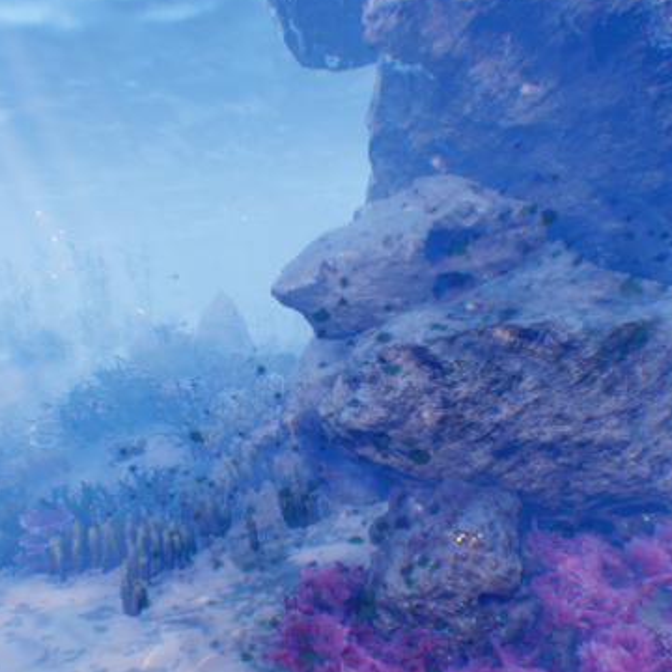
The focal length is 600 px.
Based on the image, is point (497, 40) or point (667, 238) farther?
point (667, 238)

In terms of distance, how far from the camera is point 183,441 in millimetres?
13923

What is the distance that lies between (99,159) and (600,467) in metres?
32.8

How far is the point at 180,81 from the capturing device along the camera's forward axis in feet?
78.1

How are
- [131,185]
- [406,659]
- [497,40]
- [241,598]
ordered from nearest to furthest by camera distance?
[406,659]
[241,598]
[497,40]
[131,185]

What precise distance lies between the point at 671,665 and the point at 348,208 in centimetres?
5681

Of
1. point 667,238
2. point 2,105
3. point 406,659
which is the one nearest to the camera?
point 406,659

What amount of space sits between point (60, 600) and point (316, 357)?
518 cm

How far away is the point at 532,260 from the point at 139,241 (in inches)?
2570

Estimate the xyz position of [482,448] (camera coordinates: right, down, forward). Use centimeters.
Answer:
(169, 136, 712)

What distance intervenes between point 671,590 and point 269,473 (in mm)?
6803

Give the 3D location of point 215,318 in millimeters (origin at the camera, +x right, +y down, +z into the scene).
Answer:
(-5434, -684, 26281)

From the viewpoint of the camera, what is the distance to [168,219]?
182 ft

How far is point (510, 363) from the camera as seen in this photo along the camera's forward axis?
23.0 ft

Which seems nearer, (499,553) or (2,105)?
(499,553)

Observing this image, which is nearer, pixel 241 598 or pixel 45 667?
pixel 45 667

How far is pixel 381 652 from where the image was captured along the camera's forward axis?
595 cm

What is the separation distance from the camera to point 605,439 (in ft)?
22.9

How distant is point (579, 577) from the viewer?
21.3 ft

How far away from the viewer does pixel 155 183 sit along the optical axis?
40619 millimetres

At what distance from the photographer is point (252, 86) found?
999 inches

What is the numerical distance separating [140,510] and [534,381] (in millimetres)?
7178

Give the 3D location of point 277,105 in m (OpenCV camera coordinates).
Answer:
(-2.81, -10.28, 28.00)
